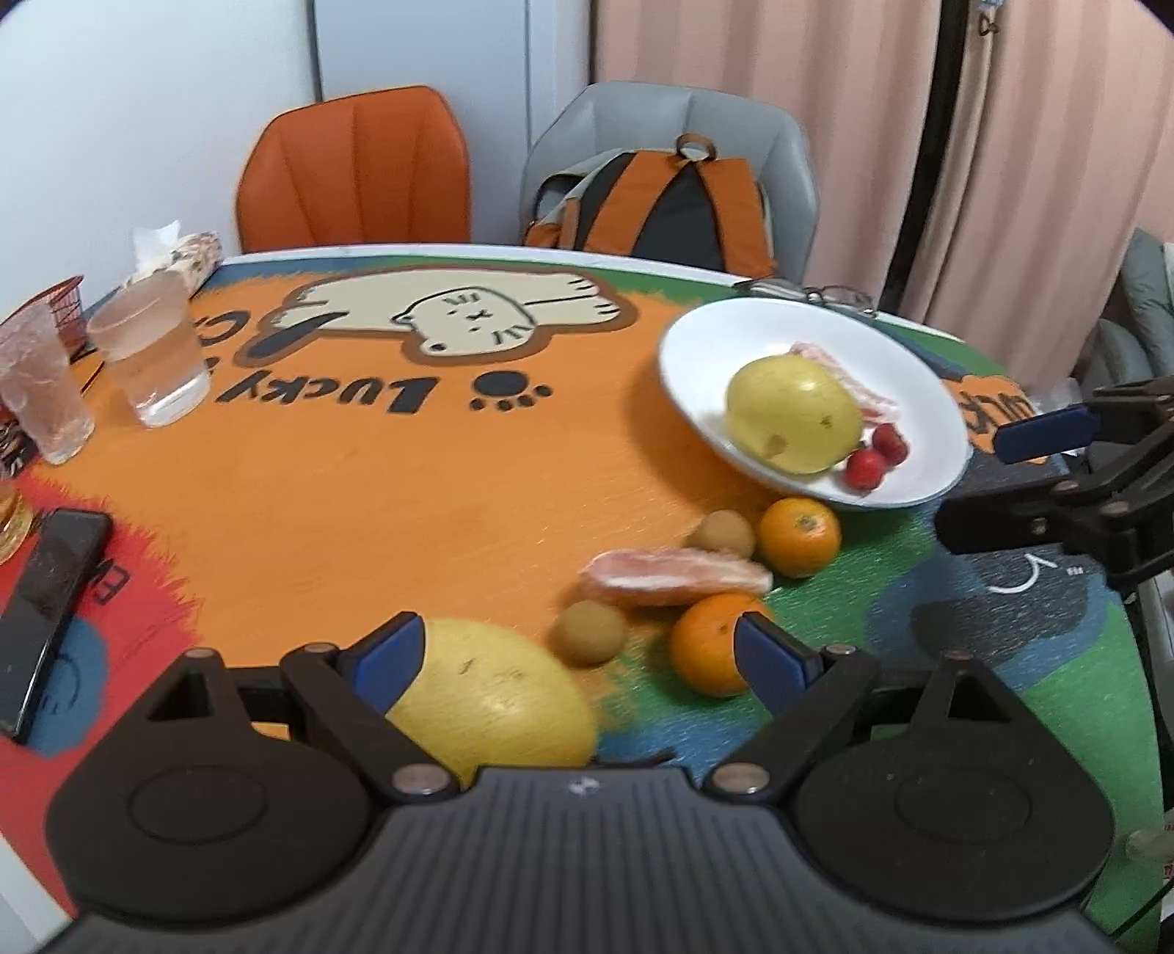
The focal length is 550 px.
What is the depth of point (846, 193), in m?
1.235
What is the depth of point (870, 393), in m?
0.325
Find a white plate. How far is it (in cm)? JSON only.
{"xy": [715, 339], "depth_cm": 35.3}
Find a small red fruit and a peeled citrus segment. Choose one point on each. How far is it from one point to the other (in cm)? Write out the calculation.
Small red fruit: pixel (890, 445), depth: about 28.9 cm
Peeled citrus segment: pixel (621, 577), depth: about 21.2 cm
Difference across the image: about 18.0 cm
Depth difference = 28.9 - 21.2 = 7.7 cm
Straight-line distance = sqrt(difference across the image^2 + depth difference^2) = sqrt(18.0^2 + 7.7^2) = 19.6 cm
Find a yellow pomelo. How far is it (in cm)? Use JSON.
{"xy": [789, 412], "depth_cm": 25.9}
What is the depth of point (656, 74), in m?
1.142
